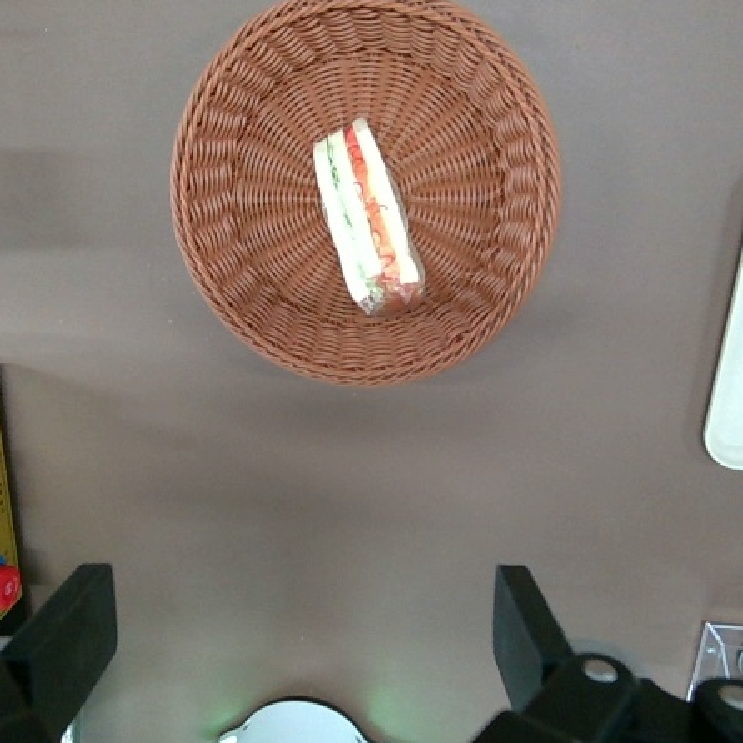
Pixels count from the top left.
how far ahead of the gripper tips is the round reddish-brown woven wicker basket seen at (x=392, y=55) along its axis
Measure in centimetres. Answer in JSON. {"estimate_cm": 36.8}
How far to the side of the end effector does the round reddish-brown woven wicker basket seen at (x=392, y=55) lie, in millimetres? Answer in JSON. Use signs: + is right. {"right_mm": 40}
